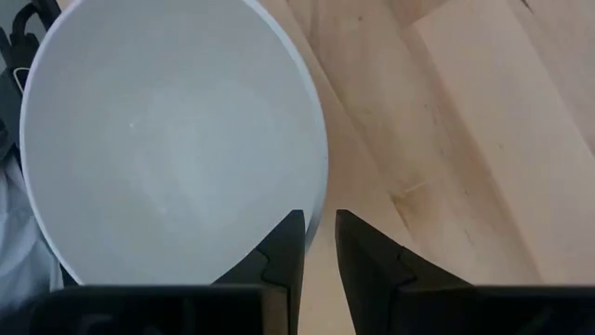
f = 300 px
The white bowl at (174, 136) lies to the gripper's left.
From the lens, the white bowl is about 7.2 inches away.
